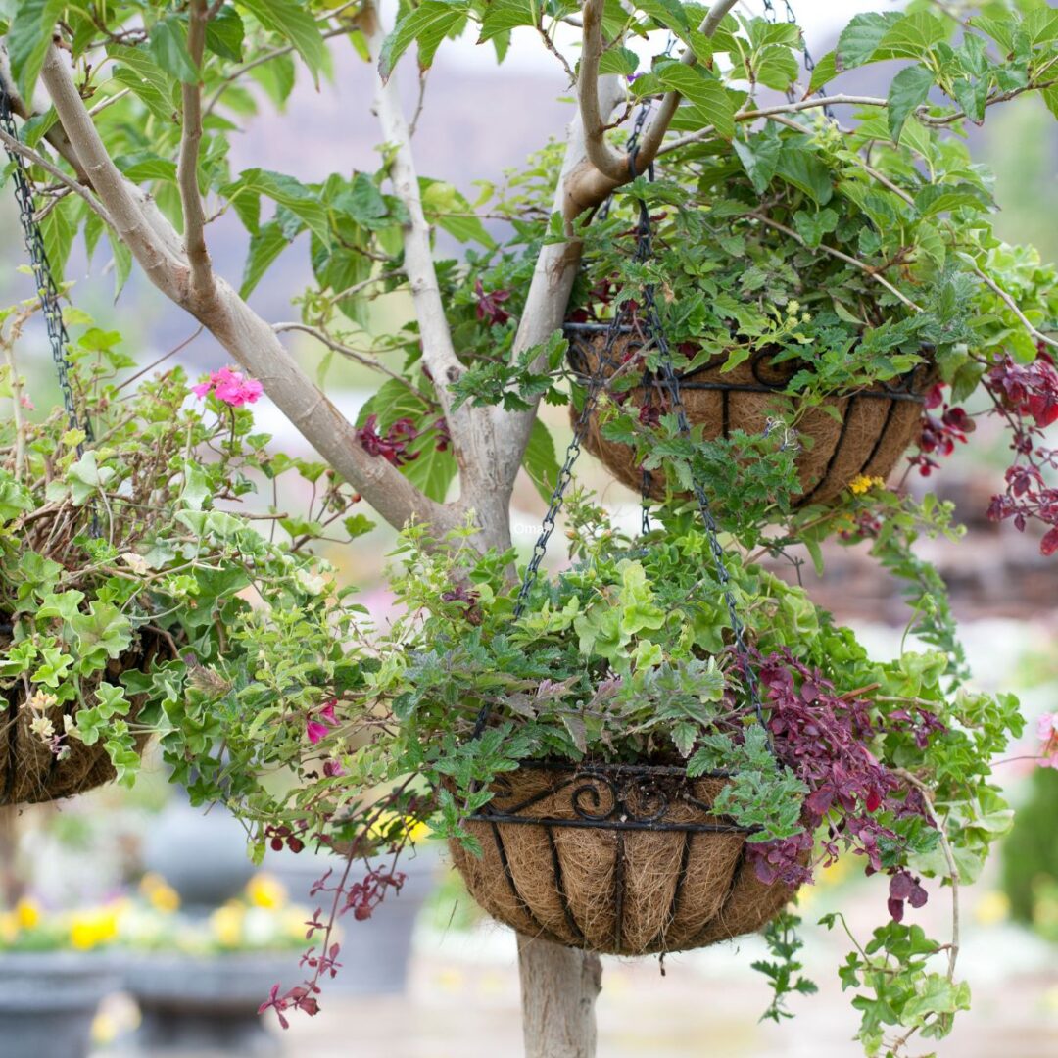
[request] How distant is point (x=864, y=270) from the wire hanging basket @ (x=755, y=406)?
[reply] I get 15 cm.
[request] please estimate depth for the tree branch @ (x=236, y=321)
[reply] The tree branch @ (x=236, y=321) sits about 178 cm away.
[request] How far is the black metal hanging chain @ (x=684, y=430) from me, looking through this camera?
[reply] 174 cm, roughly.
